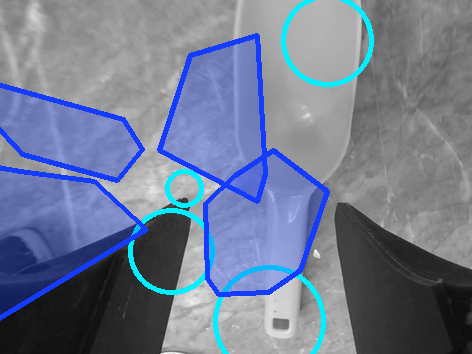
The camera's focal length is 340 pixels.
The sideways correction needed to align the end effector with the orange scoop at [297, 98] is 17 mm right.
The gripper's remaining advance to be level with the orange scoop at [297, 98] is 50 mm.
